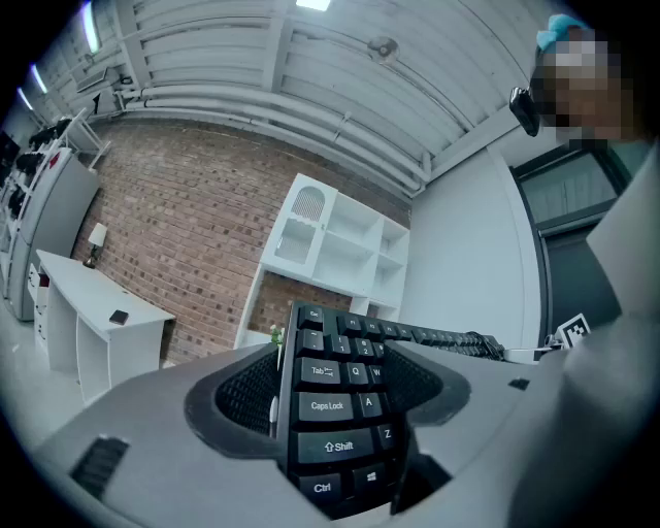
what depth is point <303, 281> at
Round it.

approx. 104cm

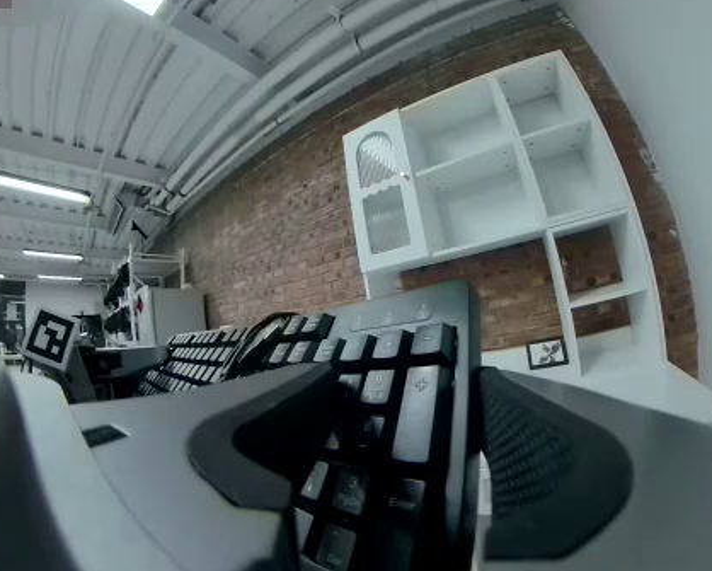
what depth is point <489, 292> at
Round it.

approx. 103cm

